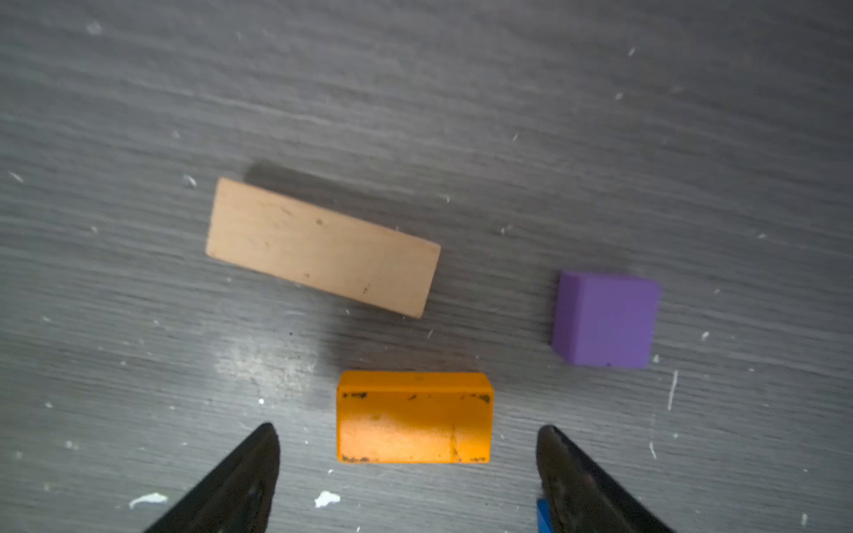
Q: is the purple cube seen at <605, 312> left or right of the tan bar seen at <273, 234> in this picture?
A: right
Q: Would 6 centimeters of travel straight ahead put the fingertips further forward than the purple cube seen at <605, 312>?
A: yep
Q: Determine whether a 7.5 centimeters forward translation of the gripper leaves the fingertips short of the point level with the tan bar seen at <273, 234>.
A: nope
